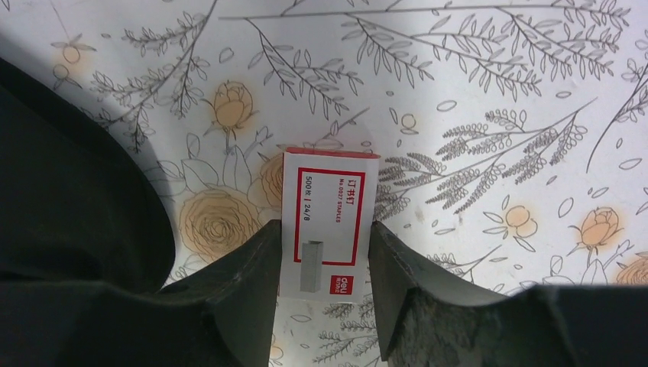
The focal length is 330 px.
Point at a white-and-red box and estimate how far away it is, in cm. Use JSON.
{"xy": [329, 176], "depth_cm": 13.3}
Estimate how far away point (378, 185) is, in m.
0.147
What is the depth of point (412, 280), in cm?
8.1
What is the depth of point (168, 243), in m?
0.142
